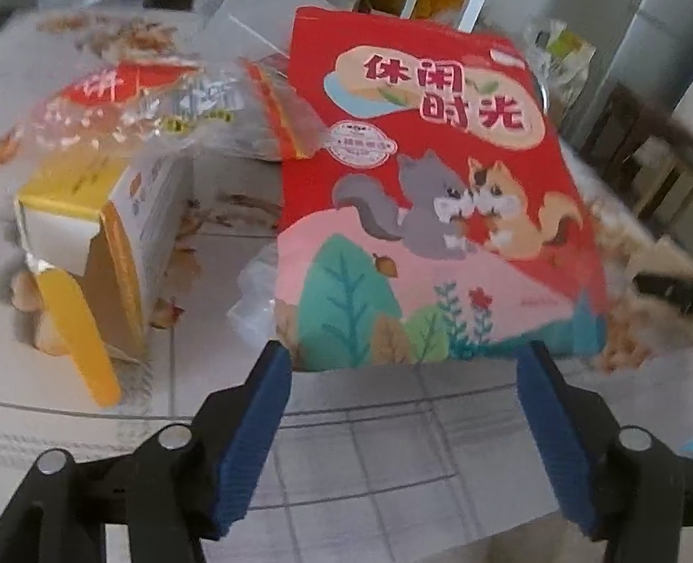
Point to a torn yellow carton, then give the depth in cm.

(101, 255), 12.1 centimetres

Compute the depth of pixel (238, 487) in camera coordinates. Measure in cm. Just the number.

7.8

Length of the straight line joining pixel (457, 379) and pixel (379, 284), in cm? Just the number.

7.7

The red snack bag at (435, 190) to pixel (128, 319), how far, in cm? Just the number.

12.5

